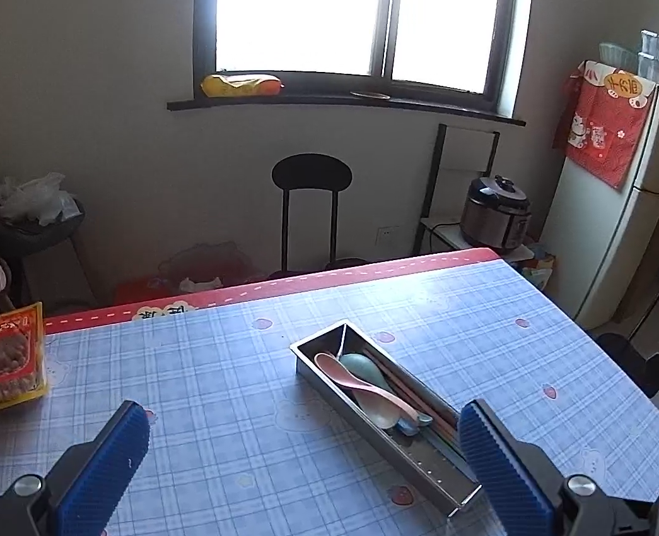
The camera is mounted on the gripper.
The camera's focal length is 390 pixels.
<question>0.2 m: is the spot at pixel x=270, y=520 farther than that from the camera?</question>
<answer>Yes</answer>
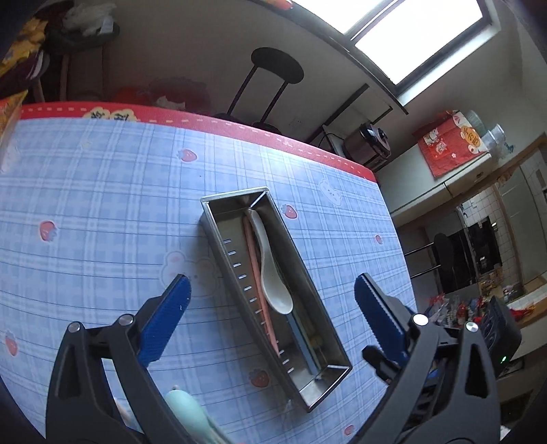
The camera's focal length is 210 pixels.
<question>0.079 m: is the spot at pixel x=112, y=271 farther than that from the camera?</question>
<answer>Yes</answer>
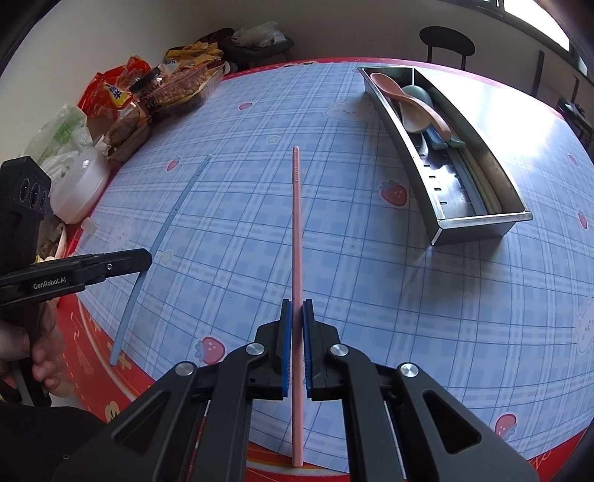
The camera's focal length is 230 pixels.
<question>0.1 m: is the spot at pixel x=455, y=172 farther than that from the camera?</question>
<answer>Yes</answer>
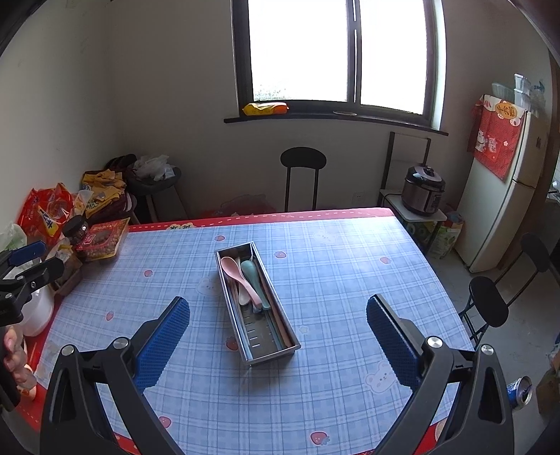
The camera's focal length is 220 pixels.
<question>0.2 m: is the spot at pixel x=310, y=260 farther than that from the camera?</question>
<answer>Yes</answer>
